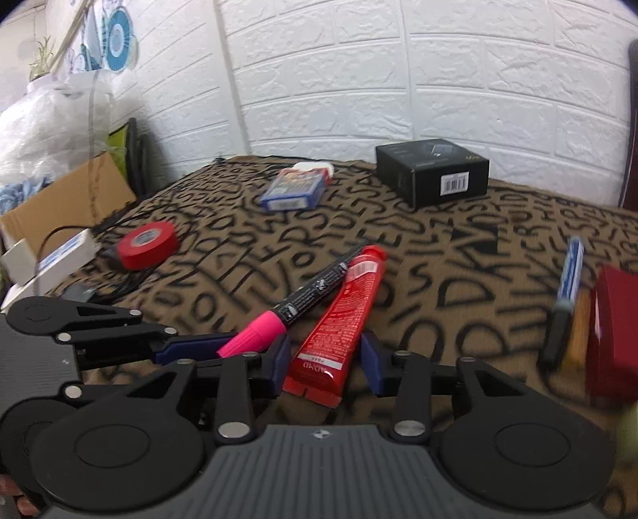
What depth would a depth sensor at the camera report for the spot at pixel (274, 47)? Round it.
=> ~36cm.
The spot at pixel (146, 353) closer than the spot at pixel (458, 36)? True or false?
=> True.
Tell me whether the spot at pixel (274, 188) is closer to the camera than the spot at pixel (492, 260). True or false?
=> False.
Quick one: depth of the spot at pixel (319, 384)? Round it.
=> ~13cm.
